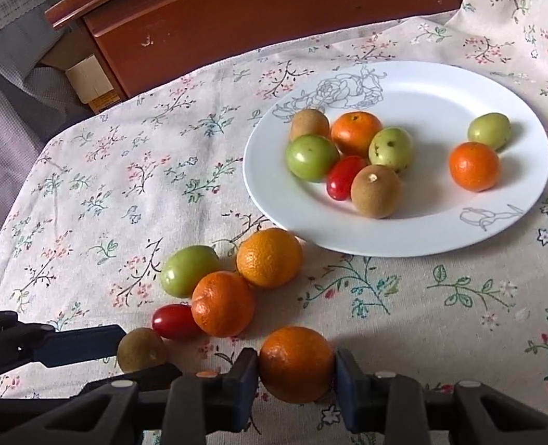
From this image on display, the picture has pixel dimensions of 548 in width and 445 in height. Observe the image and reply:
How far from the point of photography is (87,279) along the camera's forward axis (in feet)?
0.852

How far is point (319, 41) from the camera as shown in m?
0.380

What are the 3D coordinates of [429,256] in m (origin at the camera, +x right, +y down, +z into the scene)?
(0.079, 0.016, 0.187)

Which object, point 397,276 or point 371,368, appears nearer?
point 371,368

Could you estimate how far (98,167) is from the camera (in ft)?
1.201

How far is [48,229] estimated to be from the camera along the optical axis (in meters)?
0.323

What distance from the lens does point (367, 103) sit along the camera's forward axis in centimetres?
28.6

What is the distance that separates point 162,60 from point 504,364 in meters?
0.429

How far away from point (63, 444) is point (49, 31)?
72.7 centimetres

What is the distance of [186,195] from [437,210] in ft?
0.572

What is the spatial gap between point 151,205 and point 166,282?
9.8 centimetres

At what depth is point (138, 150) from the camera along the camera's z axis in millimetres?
358

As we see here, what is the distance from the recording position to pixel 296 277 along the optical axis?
0.658 ft

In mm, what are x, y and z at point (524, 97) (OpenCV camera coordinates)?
(190, -103, 243)

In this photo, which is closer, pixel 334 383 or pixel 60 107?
pixel 334 383

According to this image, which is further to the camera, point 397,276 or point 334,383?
point 397,276

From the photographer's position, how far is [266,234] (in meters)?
0.192

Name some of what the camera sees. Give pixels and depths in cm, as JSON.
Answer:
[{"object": "green fruit", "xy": [189, 270], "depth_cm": 20.5}, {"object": "white plate", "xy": [434, 89], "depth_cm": 27.2}, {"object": "red tomato", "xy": [176, 321], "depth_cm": 19.3}, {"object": "brown fruit", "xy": [141, 350], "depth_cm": 17.7}]
